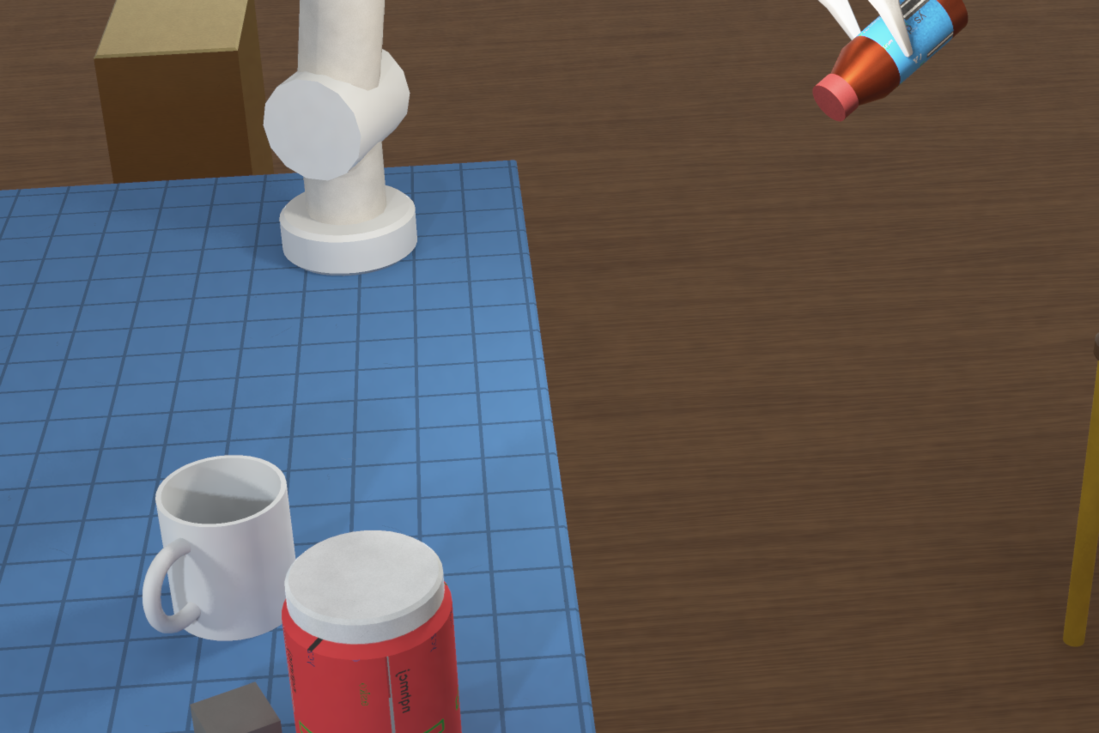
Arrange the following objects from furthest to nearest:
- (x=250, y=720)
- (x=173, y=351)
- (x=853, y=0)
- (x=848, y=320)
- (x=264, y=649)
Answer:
1. (x=853, y=0)
2. (x=848, y=320)
3. (x=173, y=351)
4. (x=264, y=649)
5. (x=250, y=720)

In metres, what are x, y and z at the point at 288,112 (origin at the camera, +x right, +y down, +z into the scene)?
(-0.198, -0.192, 1.448)

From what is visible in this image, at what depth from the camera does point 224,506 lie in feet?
3.747

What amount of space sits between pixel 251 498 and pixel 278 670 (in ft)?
0.371

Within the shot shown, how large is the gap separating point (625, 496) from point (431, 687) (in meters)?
1.977

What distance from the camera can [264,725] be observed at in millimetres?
982

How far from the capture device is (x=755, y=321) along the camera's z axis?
3372 mm

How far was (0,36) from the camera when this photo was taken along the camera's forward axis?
478.1 cm

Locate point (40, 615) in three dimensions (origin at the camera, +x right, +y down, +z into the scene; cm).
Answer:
(-30.0, 14.7, 113.0)

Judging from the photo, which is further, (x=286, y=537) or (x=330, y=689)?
(x=286, y=537)

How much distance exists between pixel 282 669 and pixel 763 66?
3.522m

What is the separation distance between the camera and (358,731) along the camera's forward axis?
93.4 centimetres

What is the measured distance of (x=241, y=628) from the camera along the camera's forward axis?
1.101 metres

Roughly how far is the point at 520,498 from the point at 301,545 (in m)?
0.142

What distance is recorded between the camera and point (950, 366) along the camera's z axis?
3212mm

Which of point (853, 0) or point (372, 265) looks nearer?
point (372, 265)

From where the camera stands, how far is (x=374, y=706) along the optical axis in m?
0.926
